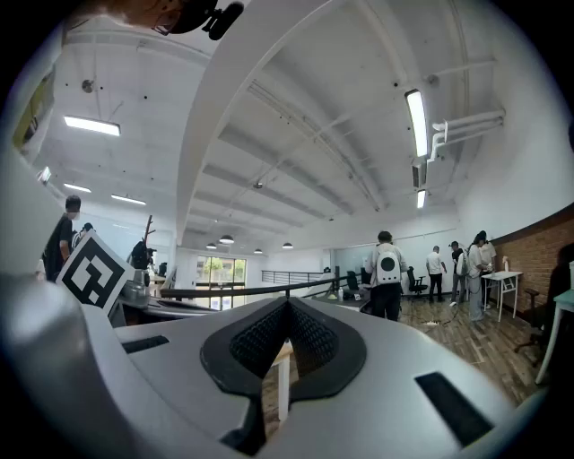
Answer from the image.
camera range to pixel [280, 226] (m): 6.17
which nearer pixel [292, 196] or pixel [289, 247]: pixel [292, 196]
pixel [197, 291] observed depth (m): 1.05
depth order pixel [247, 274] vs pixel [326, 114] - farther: pixel [247, 274]
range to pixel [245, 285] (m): 5.22
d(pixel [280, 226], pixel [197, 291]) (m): 5.19
